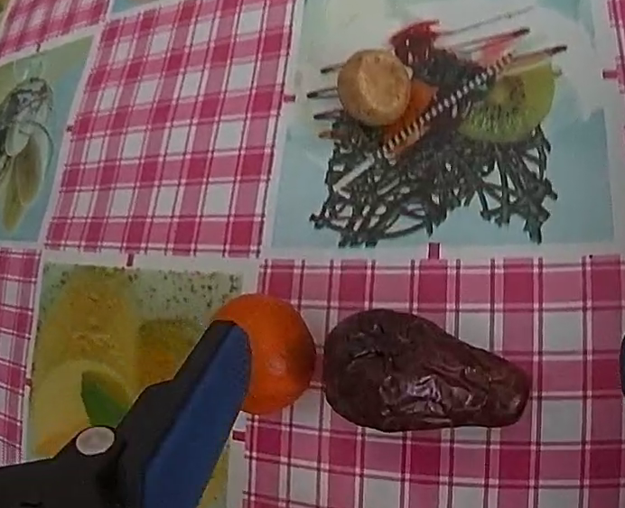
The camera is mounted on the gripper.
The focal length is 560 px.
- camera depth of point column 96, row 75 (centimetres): 26.1
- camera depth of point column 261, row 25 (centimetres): 22.0
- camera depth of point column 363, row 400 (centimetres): 14.0
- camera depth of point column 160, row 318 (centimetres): 20.6
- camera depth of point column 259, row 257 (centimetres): 19.4
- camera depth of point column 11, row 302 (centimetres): 24.9
